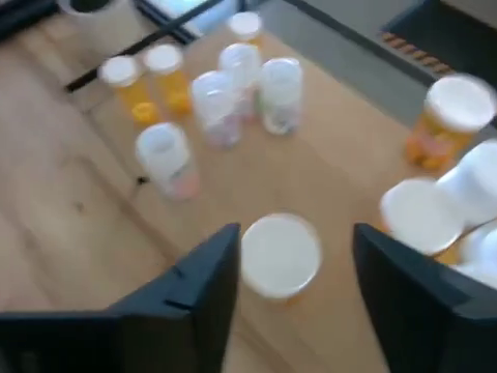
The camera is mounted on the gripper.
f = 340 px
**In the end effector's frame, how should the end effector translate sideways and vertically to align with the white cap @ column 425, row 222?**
It's 3.0 inches right and 1.3 inches down.

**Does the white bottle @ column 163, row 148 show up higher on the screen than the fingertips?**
Yes.

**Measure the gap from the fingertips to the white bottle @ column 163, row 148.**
It's 5.9 inches.

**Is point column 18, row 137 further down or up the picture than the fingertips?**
In the picture, point column 18, row 137 appears further up.

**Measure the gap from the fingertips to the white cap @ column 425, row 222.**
It's 4.6 inches.

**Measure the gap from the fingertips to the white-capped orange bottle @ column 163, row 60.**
It's 8.2 inches.

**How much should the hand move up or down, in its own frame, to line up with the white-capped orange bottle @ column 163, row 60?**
It's 2.2 inches up.

